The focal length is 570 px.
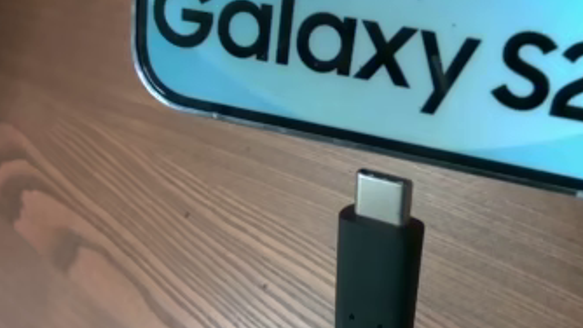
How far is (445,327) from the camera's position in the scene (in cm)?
32.3

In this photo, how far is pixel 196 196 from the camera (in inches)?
18.74

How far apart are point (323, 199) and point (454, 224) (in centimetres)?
9.9

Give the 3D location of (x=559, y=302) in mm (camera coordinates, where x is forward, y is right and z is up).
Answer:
(284, 143, -74)

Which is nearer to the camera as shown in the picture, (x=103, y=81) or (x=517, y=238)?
(x=517, y=238)

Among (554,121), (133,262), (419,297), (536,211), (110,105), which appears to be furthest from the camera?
(110,105)

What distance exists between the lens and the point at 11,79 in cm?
70.5

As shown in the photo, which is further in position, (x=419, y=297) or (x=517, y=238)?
(x=419, y=297)

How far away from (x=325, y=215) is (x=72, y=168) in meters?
0.317

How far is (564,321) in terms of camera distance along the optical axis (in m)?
0.280

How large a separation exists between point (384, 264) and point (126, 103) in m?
0.506

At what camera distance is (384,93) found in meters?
0.068

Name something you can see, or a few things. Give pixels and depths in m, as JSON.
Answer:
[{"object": "charger plug", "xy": [381, 273], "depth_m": 0.083}]

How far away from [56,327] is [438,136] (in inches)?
23.12

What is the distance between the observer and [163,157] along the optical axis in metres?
0.510

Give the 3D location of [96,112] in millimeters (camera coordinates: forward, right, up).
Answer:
(585, -187, 50)

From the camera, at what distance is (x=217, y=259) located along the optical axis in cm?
45.1

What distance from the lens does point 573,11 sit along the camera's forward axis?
5.8 cm
